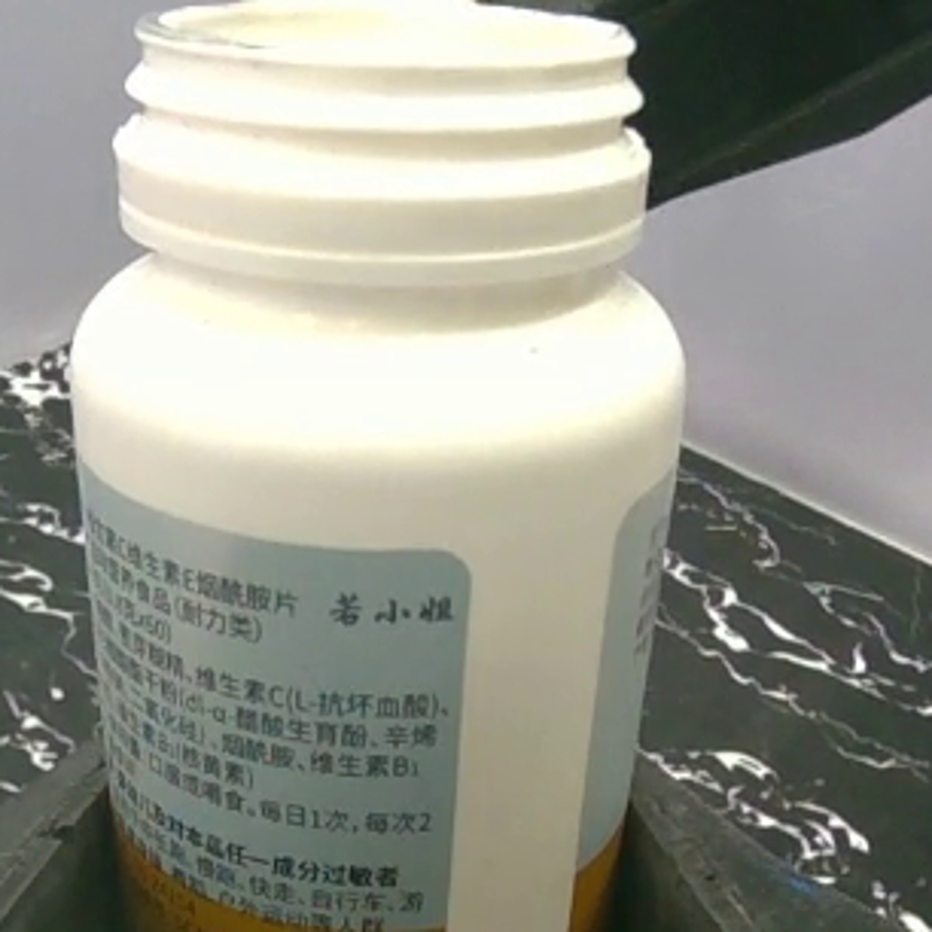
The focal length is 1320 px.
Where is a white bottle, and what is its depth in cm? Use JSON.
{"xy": [379, 357], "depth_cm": 8.9}
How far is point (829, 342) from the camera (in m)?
0.776
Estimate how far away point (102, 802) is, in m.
0.126
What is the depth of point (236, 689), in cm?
9.8
